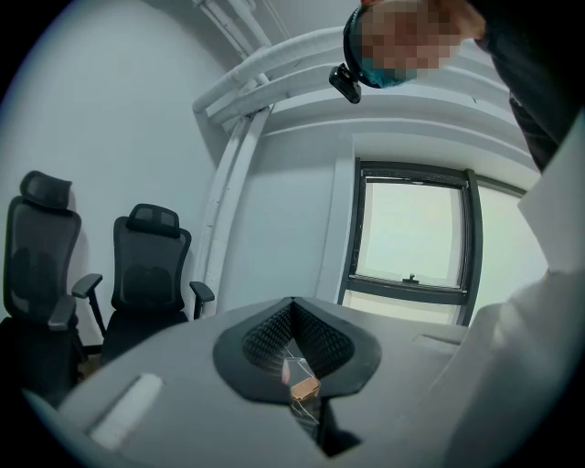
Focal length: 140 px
Q1. Does the spot at 405,213 sit beyond the 50 cm mark from the camera? Reply YES or NO.
A1. YES

Q2. From the camera, how far is the spot at 282,216? I need it in centimeters. Just the number.
A2. 84.6

Q3. Please compute the straight-line distance between the spot at 405,213 and the spot at 322,155. I need it in centimeters. Just the number.
A3. 71.8

Q4. Say the depth of the spot at 172,305. I need it in centimeters. Just the number.
A4. 68.9

Q5. How much distance separates the camera from the spot at 413,248? I need it in centimeters. Just the number.
A5. 77.0

